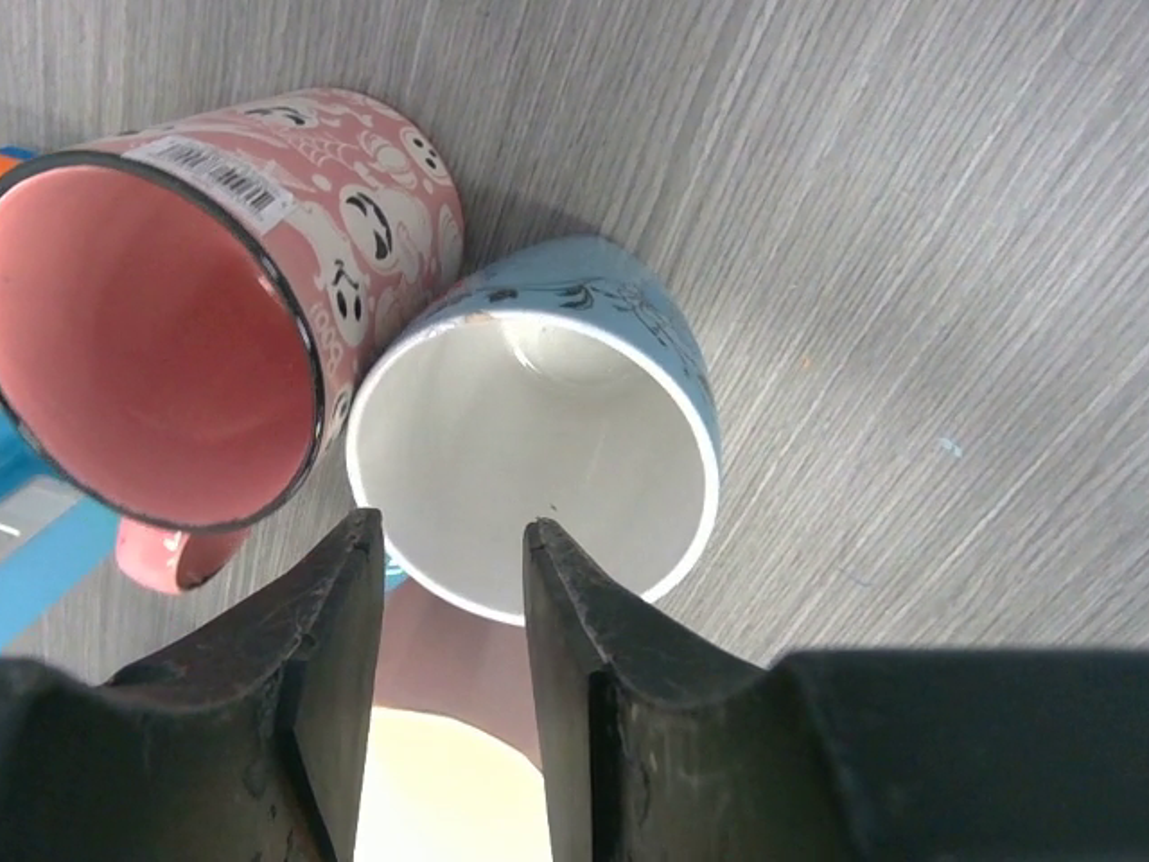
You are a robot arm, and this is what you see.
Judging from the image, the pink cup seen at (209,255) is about 13.6 cm long.
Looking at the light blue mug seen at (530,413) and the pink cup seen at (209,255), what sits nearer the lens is the pink cup.
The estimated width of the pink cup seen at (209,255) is 7.1 cm.
